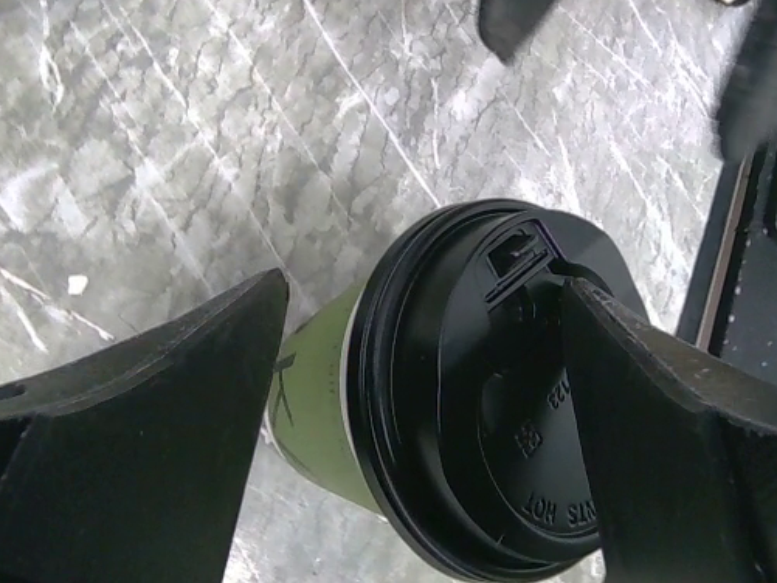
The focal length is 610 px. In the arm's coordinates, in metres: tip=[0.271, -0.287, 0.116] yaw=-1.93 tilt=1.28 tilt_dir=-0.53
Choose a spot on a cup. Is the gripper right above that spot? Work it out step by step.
Cup: at (421, 403)
Where the gripper would land: (420, 289)
Gap right in the image ≈ -0.009 m
Gap up in the image ≈ -0.028 m
Image right, in the arm's axes = (cos(yaw), sin(yaw)) = (cos(-1.93), sin(-1.93)) = (-0.352, -0.936)
Image up, in the arm's axes = (-sin(yaw), cos(yaw)) = (0.936, -0.352)
Move = gap right × image right + gap up × image up = -0.009 × (-0.352, -0.936) + (-0.028) × (0.936, -0.352) = (-0.023, 0.018) m
Target = tip + move = (0.271, -0.287) + (-0.023, 0.018) = (0.248, -0.269) m
Distance to move = √((-0.023)² + 0.018²) = 0.029 m
Lined up (within 0.02 m)? 0.029 ≥ 0.02, so no
